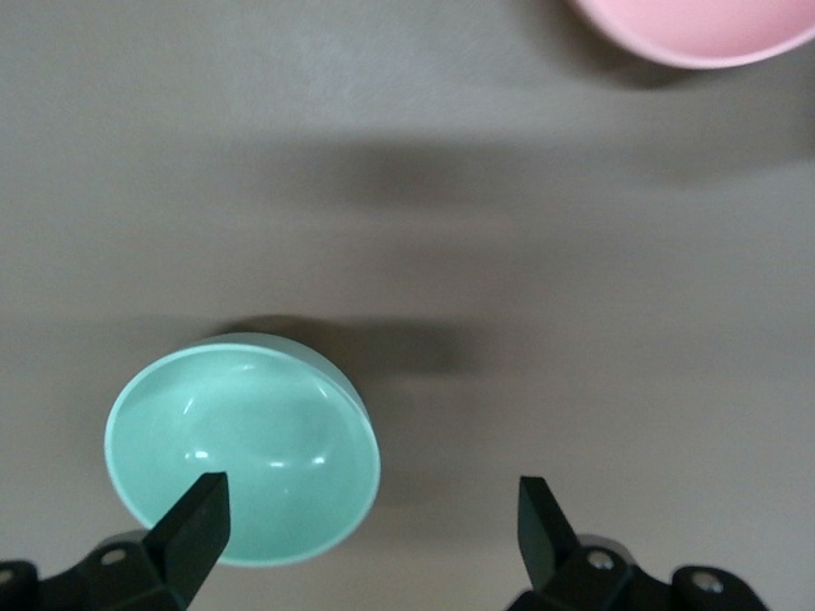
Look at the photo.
<question>For the fingers to point straight at the pink bowl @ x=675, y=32, how much horizontal and vertical travel is needed?</question>
<answer>0.126 m to the right and 0.172 m up, roughly.</answer>
<question>Tell me how much farther the gripper must advance to line up with the pink bowl.</question>
<answer>Roughly 0.066 m ahead of the tips.</answer>
